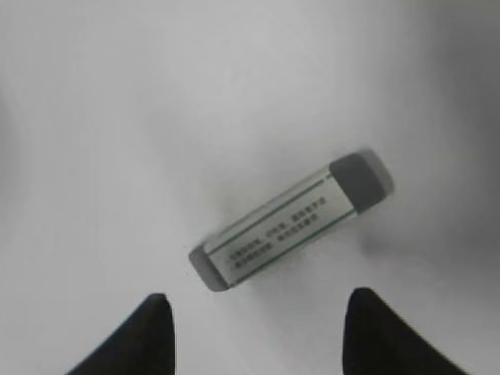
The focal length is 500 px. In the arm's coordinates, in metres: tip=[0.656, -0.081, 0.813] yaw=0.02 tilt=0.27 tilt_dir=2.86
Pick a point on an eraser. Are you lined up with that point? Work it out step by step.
Eraser: at (292, 221)
Where the gripper would land: (291, 262)
Error right in the image ≈ 0.001 m
Error up in the image ≈ 0.017 m
Image right, in the arm's axes = (cos(yaw), sin(yaw)) = (cos(0.02), sin(0.02)) = (1.000, 0.020)
Image up, in the arm's axes = (-sin(yaw), cos(yaw)) = (-0.020, 1.000)
Move = error right · image right + error up · image up = 0.001 · (1.000, 0.020) + 0.017 · (-0.020, 1.000) = (0.001, 0.017) m
Goal = tip + move = (0.656, -0.081) + (0.001, 0.017) = (0.657, -0.064) m
Distance to move = √(0.001² + 0.017²) = 0.017 m
Lined up (within 0.02 m)? 0.017 < 0.02, so yes
